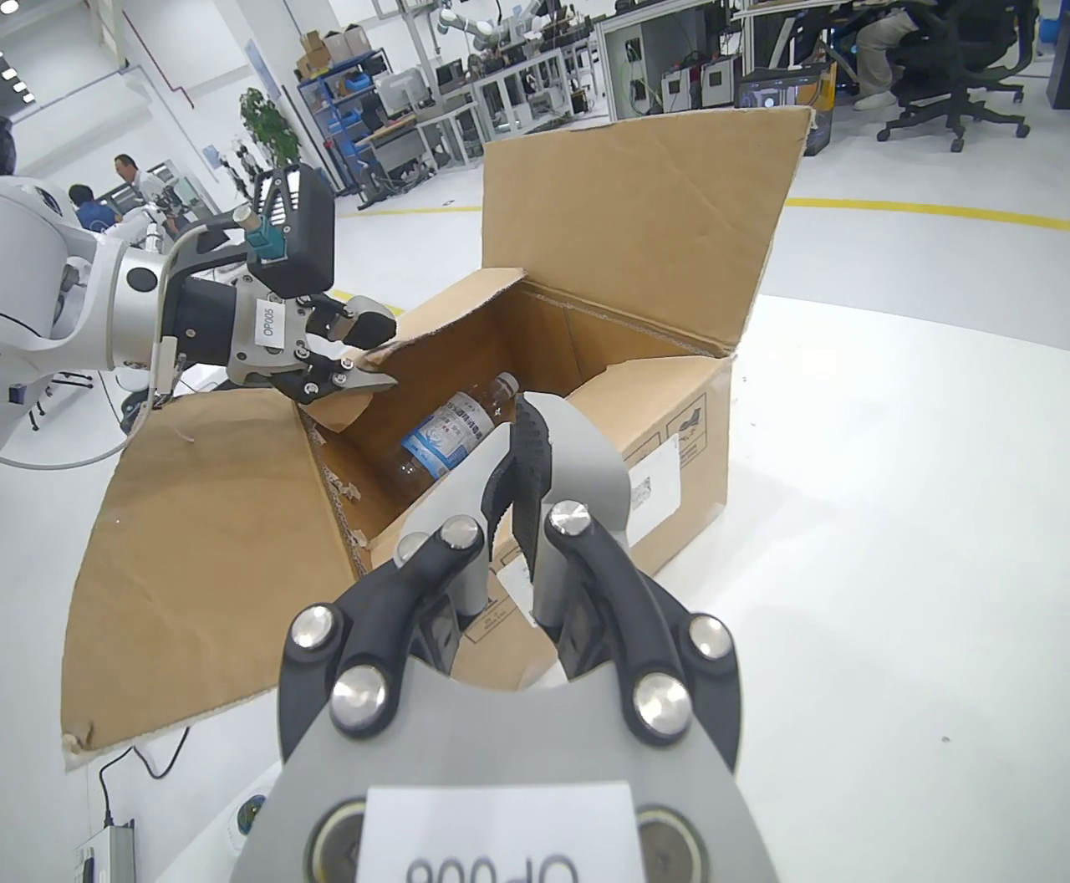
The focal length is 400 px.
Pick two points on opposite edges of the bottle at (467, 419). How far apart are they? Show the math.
Real size ≈ 15.8 cm
Edge pixels: (397, 480), (515, 379)
Size in pixels = sqrt((515 - 397)^2 + (480 - 379)^2) = 155 px
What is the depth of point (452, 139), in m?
4.73
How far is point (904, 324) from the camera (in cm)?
38.8
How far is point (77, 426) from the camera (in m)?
2.76
